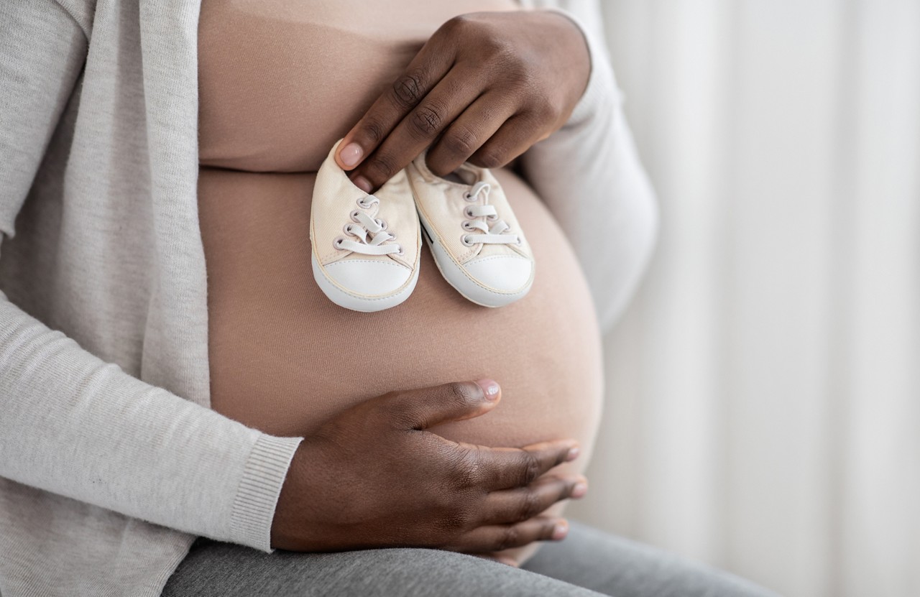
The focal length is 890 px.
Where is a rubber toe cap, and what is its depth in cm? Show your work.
Location: (368, 276)
Opposite edges: (325, 272), (407, 279)
Size in the image = √((407 − 325)² + (279 − 272)²) = 82 px
Actual size ≈ 4.8 cm
Depth = focal length × actual size ÷ size in the image = 890 × 4.8 ÷ 82 = 52.1 cm
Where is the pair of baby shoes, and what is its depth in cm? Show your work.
Location: (397, 228)
Opposite edges: (310, 230), (529, 246)
Size in the image = √((529 − 310)² + (246 − 230)²) = 220 px
Actual size ≈ 13.5 cm
Depth = focal length × actual size ÷ size in the image = 890 × 13.5 ÷ 220 = 54.6 cm
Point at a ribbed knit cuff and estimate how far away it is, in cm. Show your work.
Location: (261, 491)
Opposite edges: (245, 544), (277, 437)
Size in the image = √((277 − 245)² + (544 − 437)²) = 112 px
Actual size ≈ 6.3 cm
Depth = focal length × actual size ÷ size in the image = 890 × 6.3 ÷ 112 = 50.1 cm
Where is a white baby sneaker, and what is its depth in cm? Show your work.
Location: (364, 239)
Opposite edges: (338, 144), (382, 309)
Size in the image = √((382 − 338)² + (309 − 144)²) = 171 px
Actual size ≈ 10.2 cm
Depth = focal length × actual size ÷ size in the image = 890 × 10.2 ÷ 171 = 53.1 cm
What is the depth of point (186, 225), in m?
0.541
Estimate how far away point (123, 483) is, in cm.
50.4
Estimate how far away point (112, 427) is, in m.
0.503
